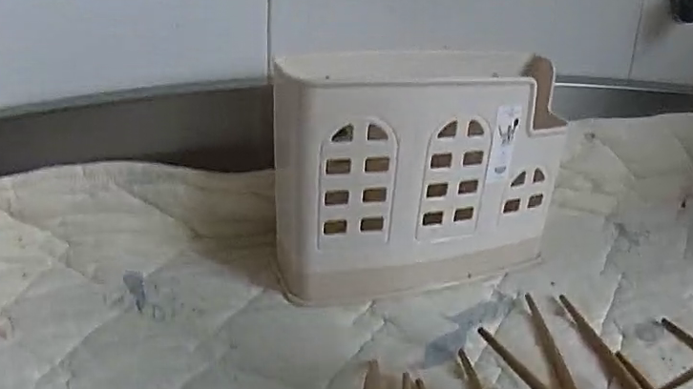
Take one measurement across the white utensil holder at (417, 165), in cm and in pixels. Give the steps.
True span ≈ 15.6 cm
Edge pixels: (417, 52), (425, 288)
Apparent span = √((425 − 417)² + (288 − 52)²) = 236 px
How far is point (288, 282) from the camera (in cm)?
37.0
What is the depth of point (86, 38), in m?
0.343
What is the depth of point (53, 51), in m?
0.340
